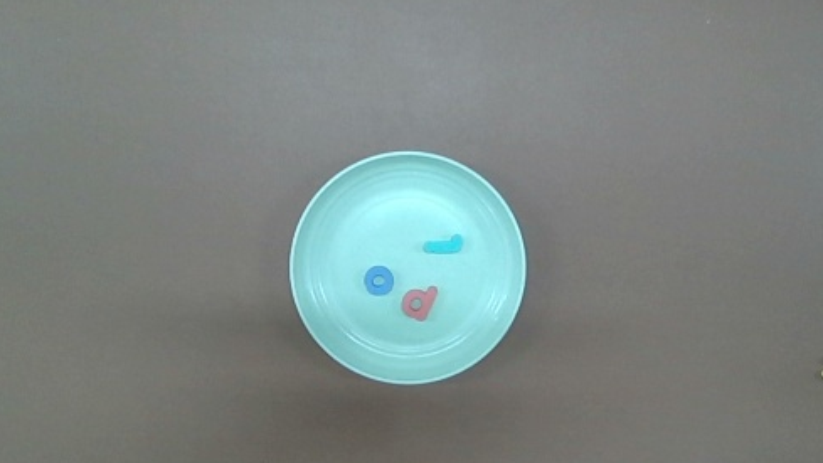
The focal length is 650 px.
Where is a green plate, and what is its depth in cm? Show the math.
Position in the image: (392, 211)
Edge pixels: (290, 267), (525, 267)
Apparent span = 525 - 290 = 235 px
Actual span ≈ 19.8 cm
Distance from the camera = focal length * actual span / apparent span = 650 * 19.8 / 235 = 54.8 cm
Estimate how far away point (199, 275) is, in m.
0.566
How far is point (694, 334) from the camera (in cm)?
59.1
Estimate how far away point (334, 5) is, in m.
0.541
